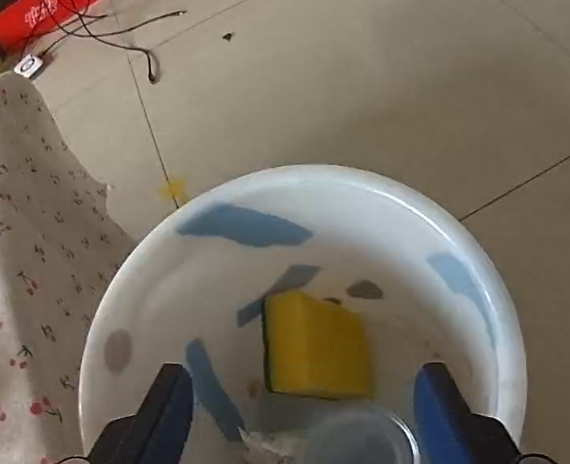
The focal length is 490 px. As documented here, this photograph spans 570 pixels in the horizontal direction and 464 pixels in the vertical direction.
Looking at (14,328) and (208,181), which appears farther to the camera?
(208,181)

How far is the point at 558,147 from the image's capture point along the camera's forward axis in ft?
1.74

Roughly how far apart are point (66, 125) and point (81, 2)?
1.376ft

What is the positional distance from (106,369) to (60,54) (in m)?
0.95

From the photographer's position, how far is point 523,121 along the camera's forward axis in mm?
562

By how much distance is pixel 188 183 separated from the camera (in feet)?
2.15

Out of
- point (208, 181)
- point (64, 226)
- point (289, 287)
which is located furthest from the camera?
point (208, 181)

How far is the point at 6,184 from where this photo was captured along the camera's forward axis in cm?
29.2

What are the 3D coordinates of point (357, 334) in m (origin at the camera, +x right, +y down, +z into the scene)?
(0.048, 0.068, 0.323)

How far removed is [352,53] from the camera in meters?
0.69

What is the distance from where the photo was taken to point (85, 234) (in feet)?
1.26

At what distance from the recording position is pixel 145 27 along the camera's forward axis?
2.923 ft

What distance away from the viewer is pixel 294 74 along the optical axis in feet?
2.31

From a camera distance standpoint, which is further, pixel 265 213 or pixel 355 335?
pixel 355 335

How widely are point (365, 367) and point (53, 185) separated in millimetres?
281

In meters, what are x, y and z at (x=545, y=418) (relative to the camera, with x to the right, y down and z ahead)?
(0.246, 0.176, 0.398)

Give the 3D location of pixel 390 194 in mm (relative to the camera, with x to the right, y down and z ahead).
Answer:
(43, -15, 199)

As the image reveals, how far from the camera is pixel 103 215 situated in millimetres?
460

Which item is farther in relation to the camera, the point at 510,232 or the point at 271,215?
the point at 510,232

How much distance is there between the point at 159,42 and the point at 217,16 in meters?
0.12

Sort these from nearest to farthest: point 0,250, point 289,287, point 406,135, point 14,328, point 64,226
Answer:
point 14,328, point 0,250, point 289,287, point 64,226, point 406,135

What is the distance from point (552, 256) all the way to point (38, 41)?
1.14 m

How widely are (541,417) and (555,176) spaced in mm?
277
